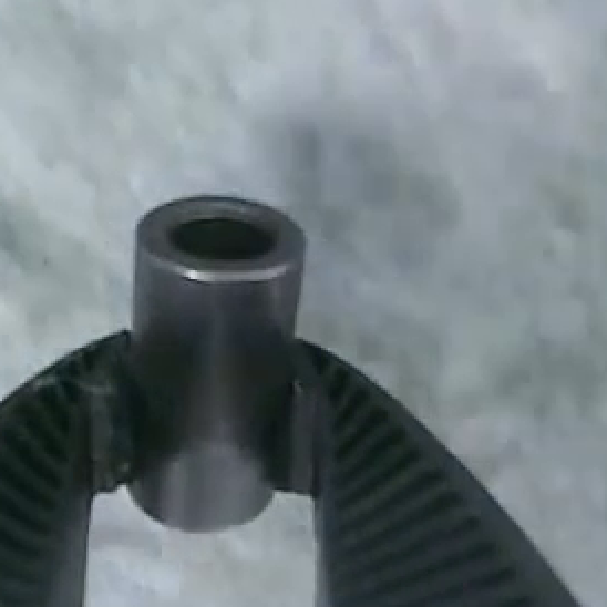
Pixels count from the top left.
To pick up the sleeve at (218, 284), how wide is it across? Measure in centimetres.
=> approx. 1.9cm
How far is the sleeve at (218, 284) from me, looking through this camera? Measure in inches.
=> approx. 4.2in
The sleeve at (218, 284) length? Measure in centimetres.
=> approx. 4.0cm
